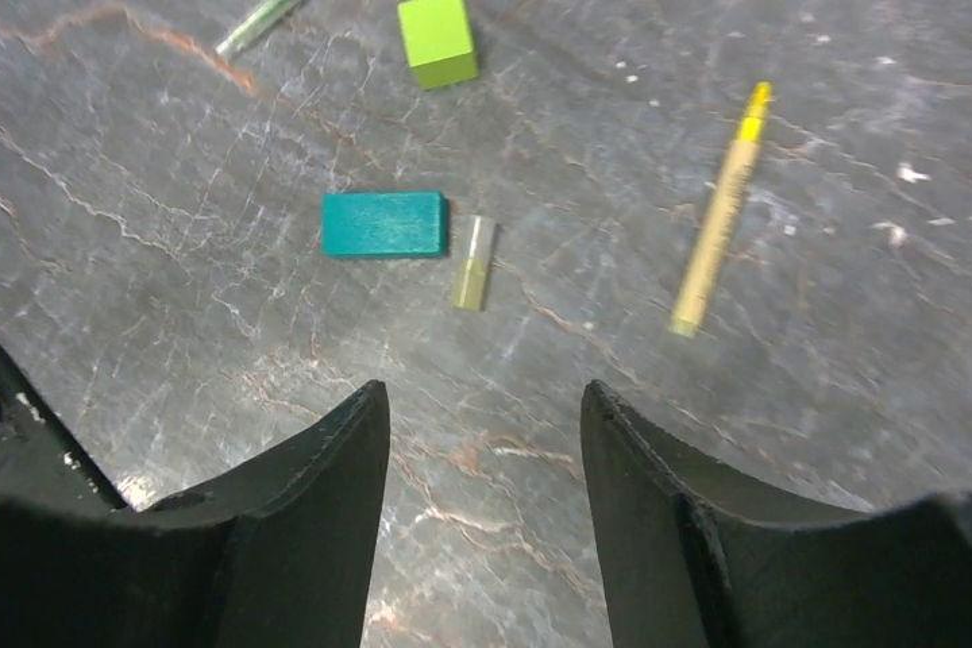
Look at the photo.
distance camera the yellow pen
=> 22.9 centimetres, roughly.
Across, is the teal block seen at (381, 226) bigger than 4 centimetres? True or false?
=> False
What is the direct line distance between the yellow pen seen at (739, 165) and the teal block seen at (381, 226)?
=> Best guess: 14.4 centimetres.
